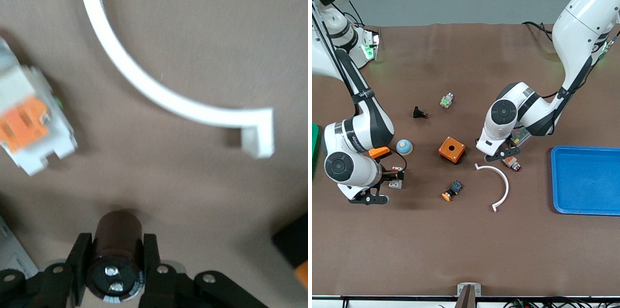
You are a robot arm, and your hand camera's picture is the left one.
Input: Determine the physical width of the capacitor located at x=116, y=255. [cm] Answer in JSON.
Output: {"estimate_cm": 2.6}
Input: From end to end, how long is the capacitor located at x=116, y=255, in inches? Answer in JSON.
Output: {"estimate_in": 2.1}
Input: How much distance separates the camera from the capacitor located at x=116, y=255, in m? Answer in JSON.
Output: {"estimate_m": 0.129}
